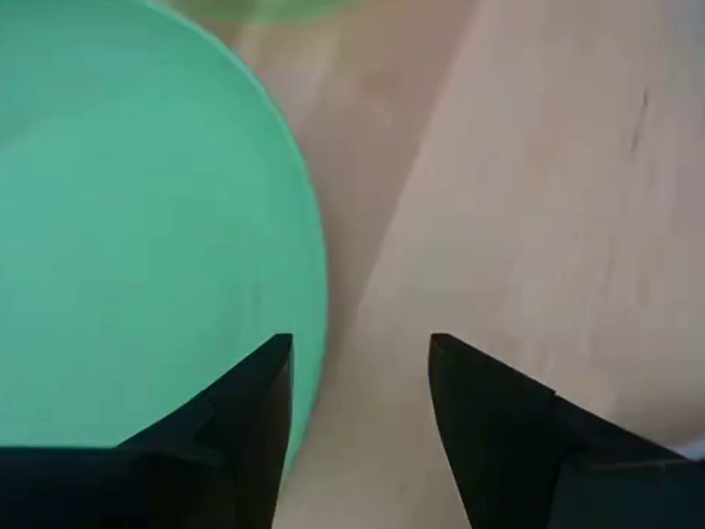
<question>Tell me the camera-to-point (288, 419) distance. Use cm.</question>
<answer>Roughly 9.4 centimetres</answer>
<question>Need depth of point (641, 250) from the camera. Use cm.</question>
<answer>Roughly 19.7 centimetres</answer>
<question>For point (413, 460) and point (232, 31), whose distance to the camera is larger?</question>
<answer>Point (232, 31)</answer>
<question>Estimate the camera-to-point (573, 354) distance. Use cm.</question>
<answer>Roughly 19.2 centimetres</answer>
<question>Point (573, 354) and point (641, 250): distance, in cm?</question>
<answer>Roughly 5.0 centimetres</answer>
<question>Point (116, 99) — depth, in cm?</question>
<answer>Roughly 20.8 centimetres</answer>
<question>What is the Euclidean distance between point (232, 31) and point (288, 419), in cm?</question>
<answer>Roughly 19.6 centimetres</answer>
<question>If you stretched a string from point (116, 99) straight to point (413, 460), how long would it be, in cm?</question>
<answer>Roughly 20.3 centimetres</answer>
